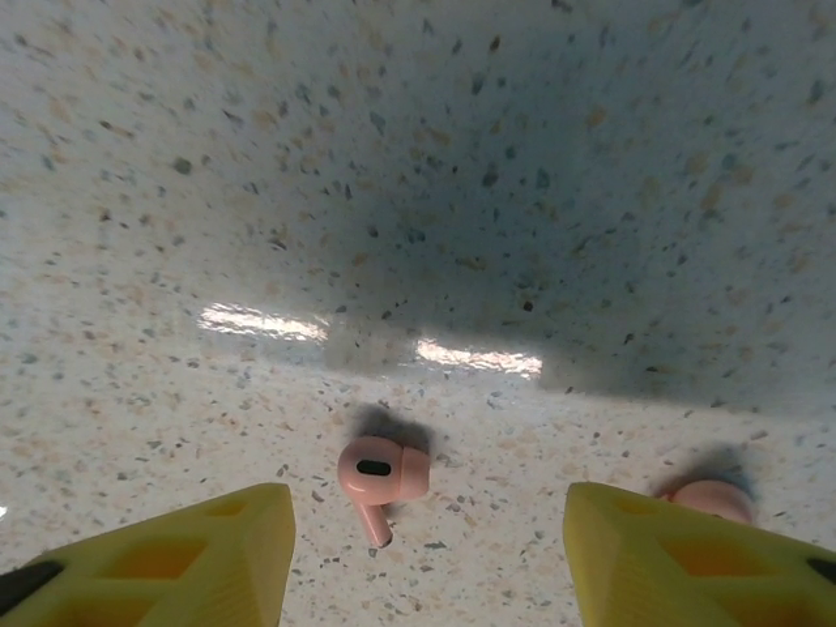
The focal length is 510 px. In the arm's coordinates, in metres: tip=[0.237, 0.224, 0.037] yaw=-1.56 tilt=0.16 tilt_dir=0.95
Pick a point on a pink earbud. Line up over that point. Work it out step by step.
Pink earbud: pixel (382, 470)
Spot straight below the gripper: (442, 423)
Error right in the picture ~ -0.012 m
Error up in the picture ~ -0.006 m
Picture right, in the arm's axes = (cos(yaw), sin(yaw)) = (cos(-1.56), sin(-1.56)) = (0.011, -1.000)
Picture up, in the arm's axes = (-sin(yaw), cos(yaw)) = (1.000, 0.011)
Move = error right * picture right + error up * picture up = -0.012 * (0.011, -1.000) + (-0.006) * (1.000, 0.011) = (-0.006, 0.012) m
New position = tip + move = (0.237, 0.224) + (-0.006, 0.012) = (0.231, 0.236) m
Distance to move = sqrt((-0.006)**2 + 0.012**2) = 0.013 m
Already lined up (within 0.02 m)? 0.013 < 0.02, so yes
